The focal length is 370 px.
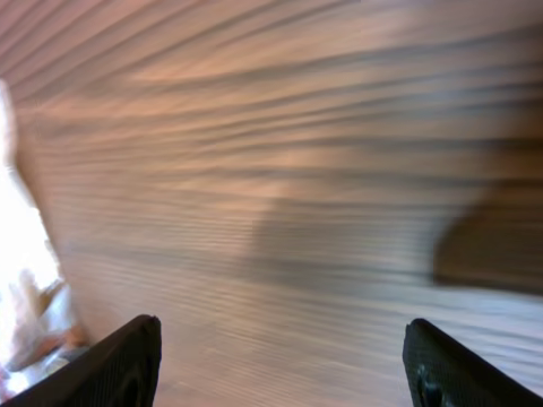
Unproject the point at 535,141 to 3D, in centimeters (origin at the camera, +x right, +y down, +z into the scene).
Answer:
(5.9, -1.4, 7.9)

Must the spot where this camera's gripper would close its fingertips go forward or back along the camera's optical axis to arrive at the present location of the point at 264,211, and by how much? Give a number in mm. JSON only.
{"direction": "forward", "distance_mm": 32}

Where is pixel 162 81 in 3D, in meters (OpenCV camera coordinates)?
(-0.038, -0.042, 0.128)

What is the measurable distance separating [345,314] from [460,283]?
41 millimetres

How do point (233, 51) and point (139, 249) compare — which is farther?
point (139, 249)

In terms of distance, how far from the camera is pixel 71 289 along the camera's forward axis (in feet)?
0.749

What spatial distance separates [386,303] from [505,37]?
0.259 feet

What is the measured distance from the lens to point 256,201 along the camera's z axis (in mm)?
127

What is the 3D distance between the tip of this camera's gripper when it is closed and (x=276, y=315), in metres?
0.049

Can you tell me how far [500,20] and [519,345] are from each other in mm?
84

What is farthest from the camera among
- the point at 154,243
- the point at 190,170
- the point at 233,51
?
the point at 154,243

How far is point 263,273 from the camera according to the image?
0.138 m

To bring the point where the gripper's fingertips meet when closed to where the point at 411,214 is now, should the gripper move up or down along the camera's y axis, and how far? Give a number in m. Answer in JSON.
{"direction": "up", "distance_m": 0.031}

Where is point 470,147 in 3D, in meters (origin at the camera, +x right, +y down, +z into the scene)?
(0.048, -0.014, 0.086)

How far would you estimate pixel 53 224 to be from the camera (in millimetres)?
208

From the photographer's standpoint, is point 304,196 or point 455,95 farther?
point 304,196

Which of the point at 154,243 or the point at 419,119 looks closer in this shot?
the point at 419,119

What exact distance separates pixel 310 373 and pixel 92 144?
13.3 cm

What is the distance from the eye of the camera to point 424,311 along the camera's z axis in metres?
0.109

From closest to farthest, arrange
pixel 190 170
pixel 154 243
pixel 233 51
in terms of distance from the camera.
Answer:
pixel 233 51 → pixel 190 170 → pixel 154 243

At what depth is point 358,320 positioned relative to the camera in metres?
0.124

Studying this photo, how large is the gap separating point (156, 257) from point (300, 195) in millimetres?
86

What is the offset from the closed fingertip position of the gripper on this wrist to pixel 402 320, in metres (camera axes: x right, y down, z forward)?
(0.038, 0.003, 0.019)

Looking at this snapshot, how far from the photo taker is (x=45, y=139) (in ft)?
0.589

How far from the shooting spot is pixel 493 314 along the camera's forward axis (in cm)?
9.8

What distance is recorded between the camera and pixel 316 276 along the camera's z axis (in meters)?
0.126

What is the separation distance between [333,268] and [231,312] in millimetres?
58
